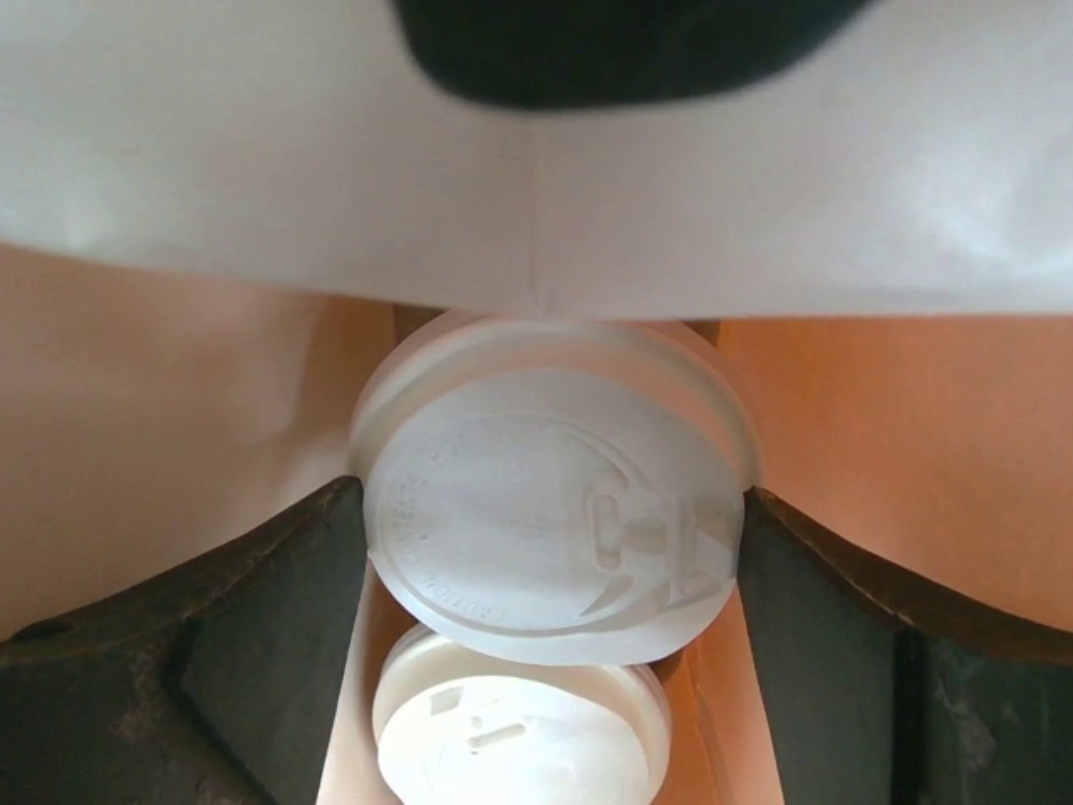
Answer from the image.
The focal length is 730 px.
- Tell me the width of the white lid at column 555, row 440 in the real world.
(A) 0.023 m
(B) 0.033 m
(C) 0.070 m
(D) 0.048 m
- (C)
